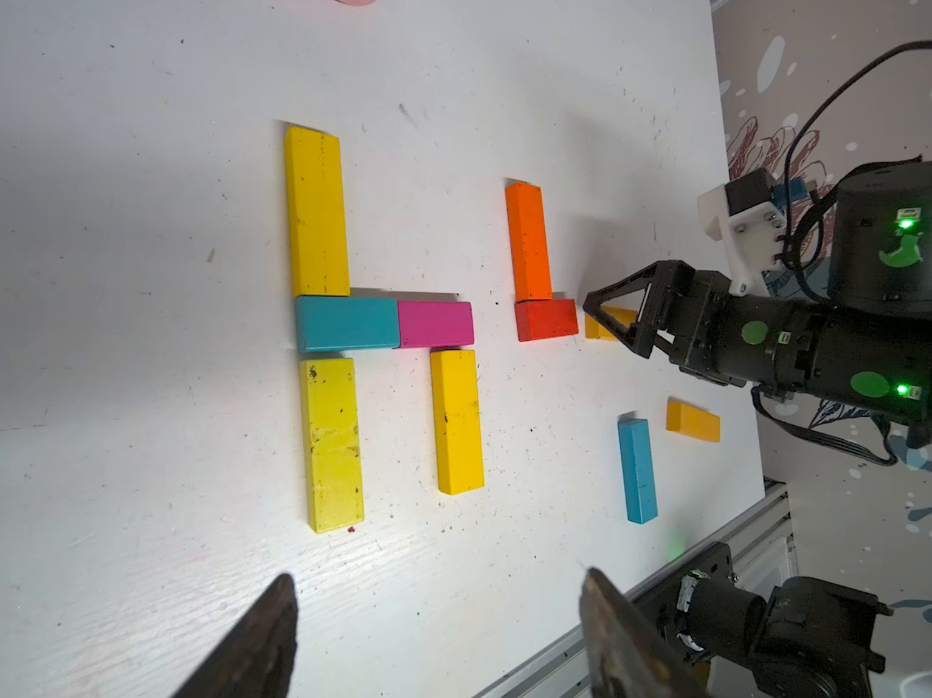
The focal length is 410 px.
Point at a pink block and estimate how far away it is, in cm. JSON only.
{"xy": [434, 322], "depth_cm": 26.9}
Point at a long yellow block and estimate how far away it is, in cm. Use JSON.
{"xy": [313, 150], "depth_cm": 23.3}
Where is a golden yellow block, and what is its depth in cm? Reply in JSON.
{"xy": [455, 366], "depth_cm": 27.5}
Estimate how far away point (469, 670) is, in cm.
28.1
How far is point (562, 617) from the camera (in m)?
0.34
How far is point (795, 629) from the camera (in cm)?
33.0
